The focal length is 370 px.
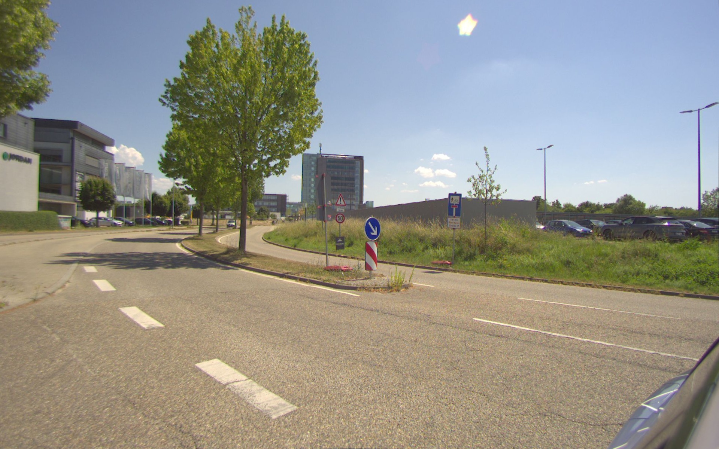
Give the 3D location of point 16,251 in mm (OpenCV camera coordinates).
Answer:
(-12830, 1140, 14116)

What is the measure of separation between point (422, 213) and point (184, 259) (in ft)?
52.1

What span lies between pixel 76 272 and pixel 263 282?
4.44 m

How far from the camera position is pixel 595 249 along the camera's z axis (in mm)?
13781

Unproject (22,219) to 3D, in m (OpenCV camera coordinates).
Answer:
(-24.17, -0.03, 27.03)

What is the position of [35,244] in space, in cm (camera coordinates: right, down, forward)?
(-1535, 112, 1784)

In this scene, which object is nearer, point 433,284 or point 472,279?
point 433,284

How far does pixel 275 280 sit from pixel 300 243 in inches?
655

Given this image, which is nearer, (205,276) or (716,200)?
(205,276)

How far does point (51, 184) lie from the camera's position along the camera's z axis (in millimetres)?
73714

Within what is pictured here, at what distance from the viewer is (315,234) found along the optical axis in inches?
1176

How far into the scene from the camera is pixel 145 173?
182 feet

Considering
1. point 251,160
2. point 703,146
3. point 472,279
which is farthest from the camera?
point 703,146

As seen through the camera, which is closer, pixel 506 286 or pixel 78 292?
pixel 78 292

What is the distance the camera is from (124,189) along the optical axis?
1850 inches

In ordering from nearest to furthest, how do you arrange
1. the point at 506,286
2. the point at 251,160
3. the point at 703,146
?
1. the point at 506,286
2. the point at 251,160
3. the point at 703,146

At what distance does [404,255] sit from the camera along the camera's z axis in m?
17.5

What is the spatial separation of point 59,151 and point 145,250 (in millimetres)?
77646

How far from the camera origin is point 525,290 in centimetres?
992

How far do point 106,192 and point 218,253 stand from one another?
104ft

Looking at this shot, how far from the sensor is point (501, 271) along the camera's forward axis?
13.6 metres

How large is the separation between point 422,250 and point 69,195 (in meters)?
84.3

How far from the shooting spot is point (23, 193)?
109 ft
